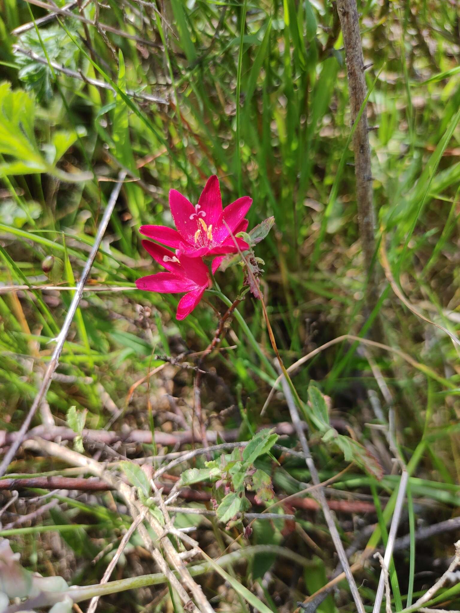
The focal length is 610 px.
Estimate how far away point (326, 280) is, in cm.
38.0
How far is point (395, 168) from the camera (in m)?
0.366
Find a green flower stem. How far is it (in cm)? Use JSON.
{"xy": [248, 334], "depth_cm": 27.7}
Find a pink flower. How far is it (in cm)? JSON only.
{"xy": [203, 224], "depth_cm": 28.4}
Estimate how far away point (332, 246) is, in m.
0.394
